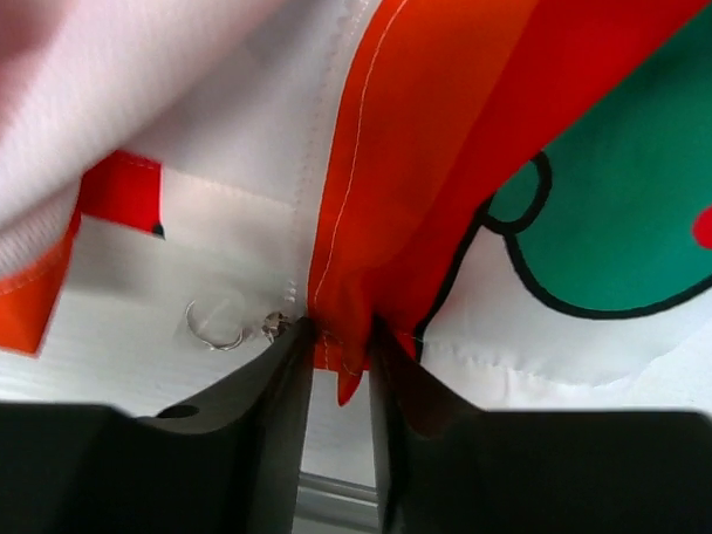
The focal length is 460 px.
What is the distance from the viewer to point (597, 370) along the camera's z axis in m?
0.150

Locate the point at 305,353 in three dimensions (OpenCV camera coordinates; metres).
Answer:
(-0.014, 0.024, 0.128)

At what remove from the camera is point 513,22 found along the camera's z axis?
9.4cm

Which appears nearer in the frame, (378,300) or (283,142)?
(283,142)

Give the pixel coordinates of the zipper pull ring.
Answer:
(225, 331)

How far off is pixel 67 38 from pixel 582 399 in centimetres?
17.1

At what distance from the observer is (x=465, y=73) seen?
0.101 m

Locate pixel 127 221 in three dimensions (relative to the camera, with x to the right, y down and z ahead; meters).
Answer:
(-0.065, -0.013, 0.131)

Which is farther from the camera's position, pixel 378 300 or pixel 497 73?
pixel 378 300

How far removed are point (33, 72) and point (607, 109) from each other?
11.5 centimetres

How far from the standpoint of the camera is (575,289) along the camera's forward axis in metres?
0.134

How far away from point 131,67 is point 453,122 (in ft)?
0.223

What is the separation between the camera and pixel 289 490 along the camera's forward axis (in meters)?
0.107

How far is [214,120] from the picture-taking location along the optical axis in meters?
0.115

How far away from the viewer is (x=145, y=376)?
16.1 cm

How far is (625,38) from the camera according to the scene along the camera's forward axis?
9.7 cm

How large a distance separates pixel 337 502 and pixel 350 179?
14.3 centimetres
